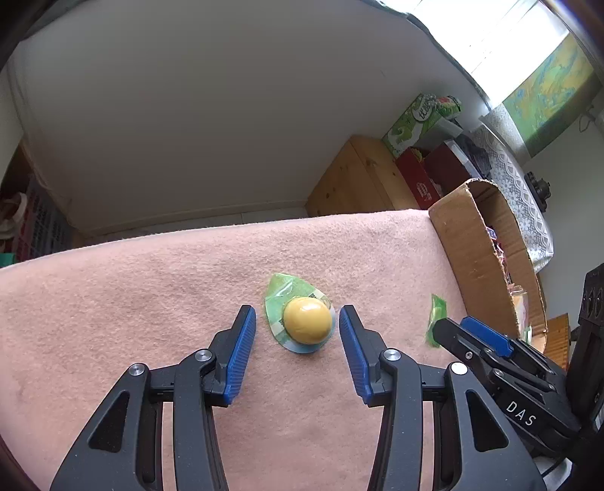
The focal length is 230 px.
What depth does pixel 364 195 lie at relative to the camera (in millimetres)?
714

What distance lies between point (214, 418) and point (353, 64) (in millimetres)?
679

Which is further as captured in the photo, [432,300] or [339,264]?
[432,300]

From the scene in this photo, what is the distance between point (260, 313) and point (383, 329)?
9.2 centimetres

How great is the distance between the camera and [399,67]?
1.474ft

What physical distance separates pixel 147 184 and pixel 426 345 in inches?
30.40

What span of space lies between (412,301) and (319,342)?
9.9 cm

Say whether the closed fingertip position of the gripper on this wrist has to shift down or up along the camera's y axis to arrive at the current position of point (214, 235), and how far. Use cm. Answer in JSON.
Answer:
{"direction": "up", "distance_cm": 4.5}

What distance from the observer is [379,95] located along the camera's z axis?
551 millimetres

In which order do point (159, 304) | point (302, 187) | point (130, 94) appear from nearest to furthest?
point (159, 304) → point (130, 94) → point (302, 187)

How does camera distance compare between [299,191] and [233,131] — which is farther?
[299,191]

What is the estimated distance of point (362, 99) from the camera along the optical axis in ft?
1.829

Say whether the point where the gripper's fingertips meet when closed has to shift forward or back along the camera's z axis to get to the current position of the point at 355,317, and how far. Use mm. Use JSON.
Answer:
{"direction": "back", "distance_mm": 26}

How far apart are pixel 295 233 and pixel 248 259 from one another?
3.9 centimetres

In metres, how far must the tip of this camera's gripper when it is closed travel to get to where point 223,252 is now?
0.058

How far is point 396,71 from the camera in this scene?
18.16 inches

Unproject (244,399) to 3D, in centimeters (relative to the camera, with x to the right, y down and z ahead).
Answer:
(-3.0, 8.3, 10.9)

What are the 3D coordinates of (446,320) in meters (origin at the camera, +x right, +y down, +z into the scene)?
(0.105, 0.049, 0.134)

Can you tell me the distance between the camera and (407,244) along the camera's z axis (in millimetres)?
202

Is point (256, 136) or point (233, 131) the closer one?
point (233, 131)

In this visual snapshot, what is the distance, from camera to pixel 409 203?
65.8 centimetres

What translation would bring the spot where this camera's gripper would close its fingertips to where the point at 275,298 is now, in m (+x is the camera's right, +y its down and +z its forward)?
(-0.013, -0.007, 0.004)

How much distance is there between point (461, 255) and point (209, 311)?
23.9 cm

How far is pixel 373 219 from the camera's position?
0.646 ft

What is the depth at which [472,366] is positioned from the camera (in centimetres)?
10.0

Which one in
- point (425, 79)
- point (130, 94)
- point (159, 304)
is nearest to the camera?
point (159, 304)

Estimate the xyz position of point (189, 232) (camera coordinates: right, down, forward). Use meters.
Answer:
(-0.070, -0.012, 0.140)
